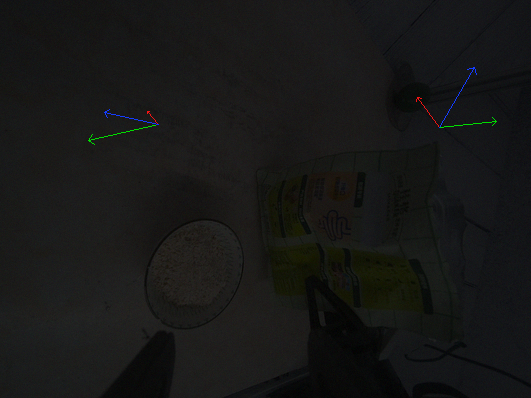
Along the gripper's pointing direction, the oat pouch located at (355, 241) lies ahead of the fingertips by 12.6 cm.
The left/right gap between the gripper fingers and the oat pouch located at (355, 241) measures 12.3 cm to the right.
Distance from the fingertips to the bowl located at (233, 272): 18.7 cm.
